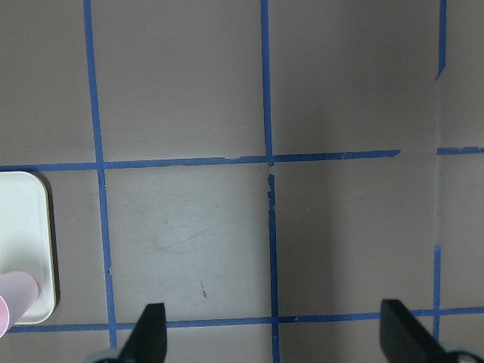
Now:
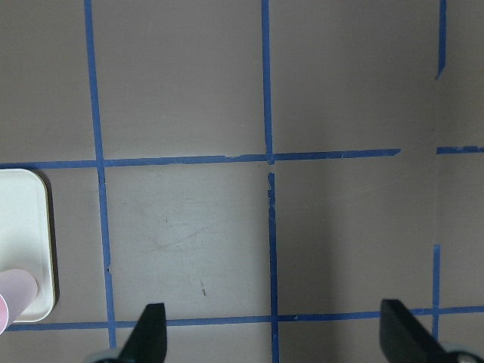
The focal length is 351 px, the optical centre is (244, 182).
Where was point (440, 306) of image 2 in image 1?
[441, 307]
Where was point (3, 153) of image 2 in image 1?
[3, 155]
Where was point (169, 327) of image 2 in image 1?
[169, 329]
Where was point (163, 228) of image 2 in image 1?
[163, 229]
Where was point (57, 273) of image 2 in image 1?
[57, 275]
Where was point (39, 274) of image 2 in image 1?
[40, 276]
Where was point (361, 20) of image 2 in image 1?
[360, 20]
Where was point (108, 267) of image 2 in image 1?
[109, 269]
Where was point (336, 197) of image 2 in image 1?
[336, 198]
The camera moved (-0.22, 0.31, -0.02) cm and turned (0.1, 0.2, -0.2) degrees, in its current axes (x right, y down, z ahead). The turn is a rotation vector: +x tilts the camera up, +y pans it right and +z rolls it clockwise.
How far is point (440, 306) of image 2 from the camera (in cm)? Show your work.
Same point in image 1: (441, 307)
Lens distortion: small
With the camera's turn undone = (441, 307) rotated by (-0.1, -0.2, 0.2) degrees = (439, 308)
Shift in y = 308 - 306 = 2 px, too small to triangulate
Estimated depth ≈ 52.4 cm
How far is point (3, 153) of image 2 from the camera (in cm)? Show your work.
Same point in image 1: (3, 155)
Lens distortion: small
With the camera's turn undone = (3, 155) rotated by (-0.1, -0.2, 0.2) degrees = (1, 155)
Shift in x = 1 - 3 = -2 px, too small to triangulate
Estimated depth ≈ 49.3 cm
